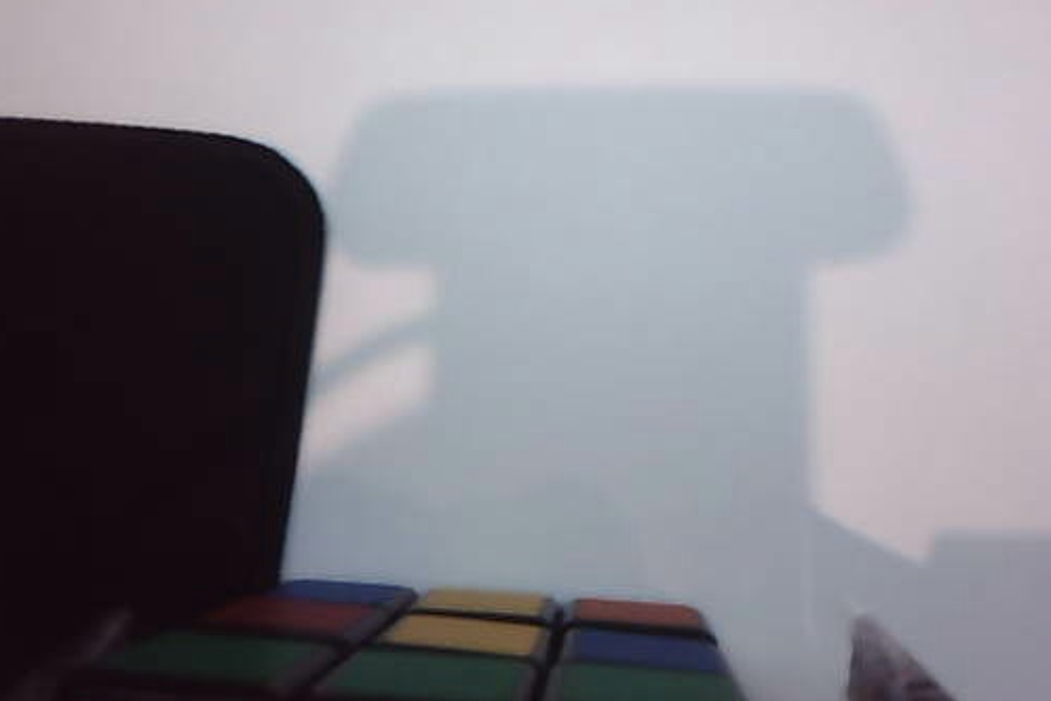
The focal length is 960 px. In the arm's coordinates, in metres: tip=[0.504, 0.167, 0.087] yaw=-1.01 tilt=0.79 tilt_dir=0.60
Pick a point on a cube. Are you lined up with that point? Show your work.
Cube: at (418, 670)
Going straight down, the gripper lands at: (485, 617)
Offset right in the image ≈ -0.005 m
Offset up in the image ≈ -0.004 m
Image right, in the arm's axes = (cos(yaw), sin(yaw)) = (cos(-1.01), sin(-1.01)) = (0.532, -0.847)
Image up, in the arm's axes = (-sin(yaw), cos(yaw)) = (0.847, 0.532)
Move = offset right × image right + offset up × image up = -0.005 × (0.532, -0.847) + (-0.004) × (0.847, 0.532) = (-0.006, 0.002) m
Target = tip + move = (0.504, 0.167) + (-0.006, 0.002) = (0.498, 0.169) m
Distance to move = √((-0.006)² + 0.002²) = 0.006 m
Lined up (within 0.02 m)? 0.006 < 0.02, so yes
